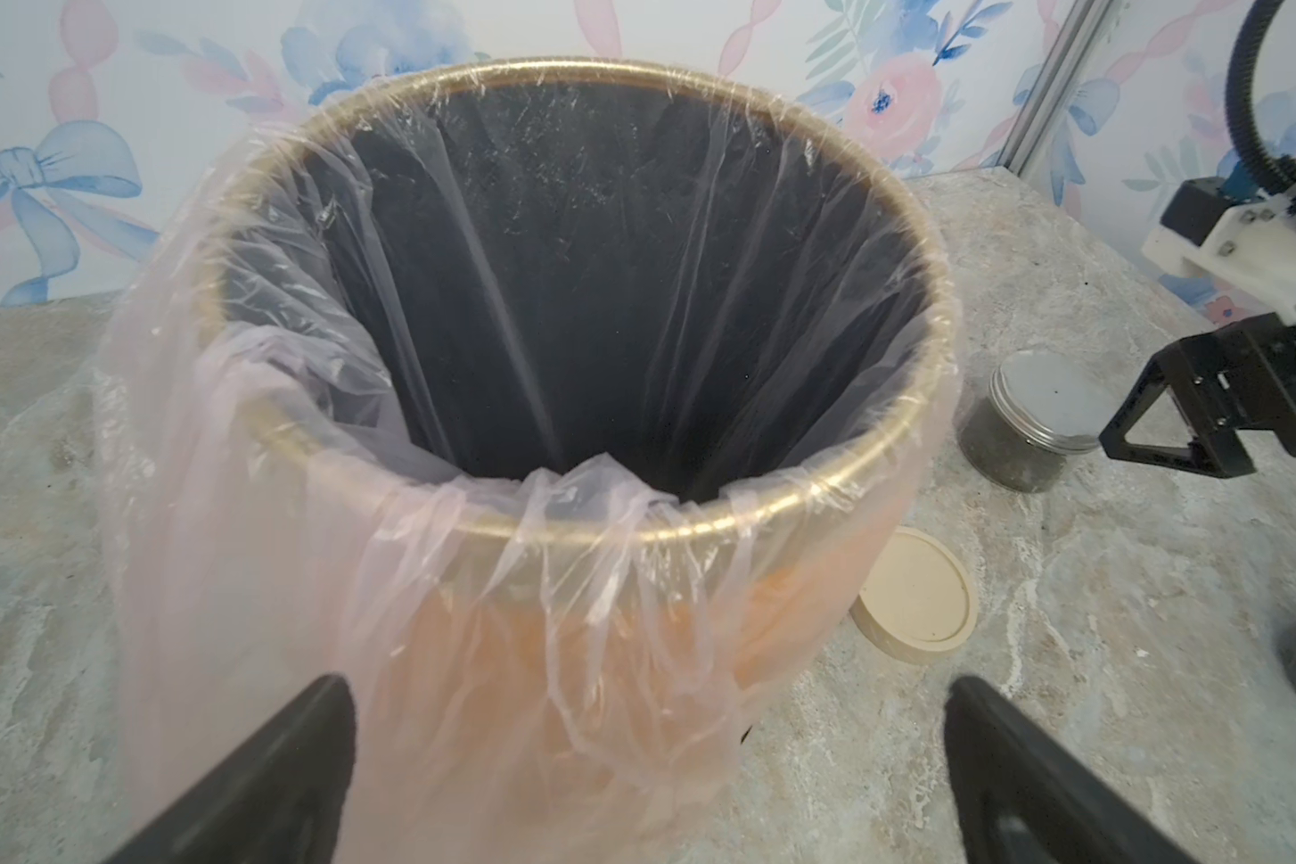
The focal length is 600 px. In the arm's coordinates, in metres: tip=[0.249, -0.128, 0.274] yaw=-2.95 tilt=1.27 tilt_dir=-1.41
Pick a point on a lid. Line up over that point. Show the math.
Lid: pixel (914, 611)
Where the gripper would land: (647, 760)
Offset right in the image: about 0.183 m
Offset up in the image: about 0.134 m
Image right, in the arm's axes = (cos(yaw), sin(yaw)) = (cos(-2.95), sin(-2.95)) = (-0.982, -0.190)
Image up, in the arm's axes = (-sin(yaw), cos(yaw)) = (0.190, -0.982)
Move = offset right * image right + offset up * image up = 0.183 * (-0.982, -0.190) + 0.134 * (0.190, -0.982) = (-0.154, -0.166) m
New position = tip + move = (0.249, -0.128) + (-0.154, -0.166) = (0.095, -0.294) m
Length of the move = sqrt((-0.154)^2 + (-0.166)^2) = 0.226 m
Lined up to begin with (within 0.02 m)? 0.226 >= 0.02, so no
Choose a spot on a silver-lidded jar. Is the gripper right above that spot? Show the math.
Silver-lidded jar: pixel (1039, 418)
Where the gripper would land: (647, 760)
Offset right in the image: about 0.284 m
Offset up in the image: about 0.241 m
Image right, in the arm's axes = (cos(yaw), sin(yaw)) = (cos(-2.95), sin(-2.95)) = (-0.982, -0.190)
Image up, in the arm's axes = (-sin(yaw), cos(yaw)) = (0.190, -0.982)
Move = offset right * image right + offset up * image up = 0.284 * (-0.982, -0.190) + 0.241 * (0.190, -0.982) = (-0.233, -0.291) m
New position = tip + move = (0.249, -0.128) + (-0.233, -0.291) = (0.016, -0.419) m
Length of the move = sqrt((-0.233)^2 + (-0.291)^2) = 0.373 m
Lined up (within 0.02 m)? 0.373 >= 0.02, so no
